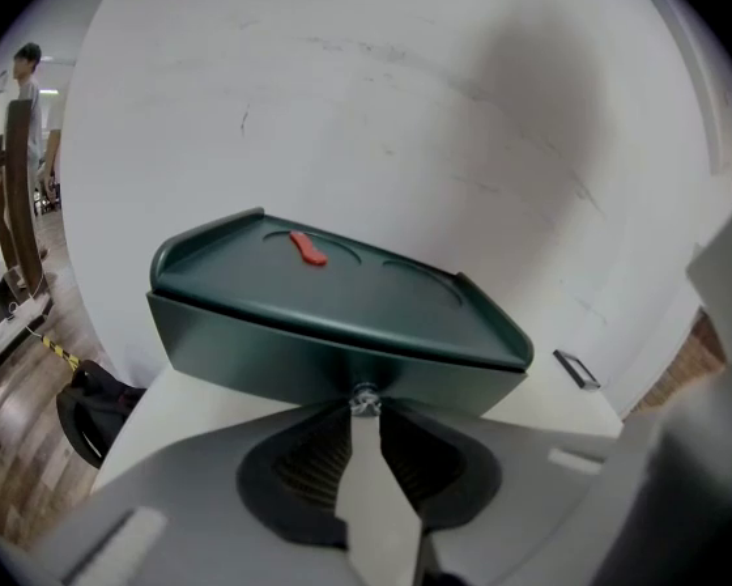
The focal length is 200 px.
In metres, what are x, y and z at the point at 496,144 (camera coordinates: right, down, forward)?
(0.147, -0.169, 0.173)

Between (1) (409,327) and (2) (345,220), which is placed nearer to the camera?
(1) (409,327)

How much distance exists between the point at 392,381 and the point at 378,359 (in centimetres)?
1.9

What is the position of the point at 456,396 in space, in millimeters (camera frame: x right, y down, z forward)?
(63, 70, 118)

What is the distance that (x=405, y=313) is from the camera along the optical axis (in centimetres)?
12.1

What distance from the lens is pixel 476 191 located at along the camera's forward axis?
0.199m

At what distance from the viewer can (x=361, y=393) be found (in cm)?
9.9

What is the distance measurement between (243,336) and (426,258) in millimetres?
209

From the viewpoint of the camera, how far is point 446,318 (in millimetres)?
132

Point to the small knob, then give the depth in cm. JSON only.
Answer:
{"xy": [361, 398], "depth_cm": 9.5}

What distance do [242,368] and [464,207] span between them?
25.8cm

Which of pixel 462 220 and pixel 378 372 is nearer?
pixel 378 372

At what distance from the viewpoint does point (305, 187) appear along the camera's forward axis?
19.0cm

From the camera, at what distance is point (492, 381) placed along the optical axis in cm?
11.6

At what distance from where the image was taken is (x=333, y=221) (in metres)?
0.209

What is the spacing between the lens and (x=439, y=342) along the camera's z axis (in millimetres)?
110

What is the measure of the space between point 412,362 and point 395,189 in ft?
0.577

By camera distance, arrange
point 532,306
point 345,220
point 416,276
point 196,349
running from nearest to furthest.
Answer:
point 196,349 < point 416,276 < point 345,220 < point 532,306
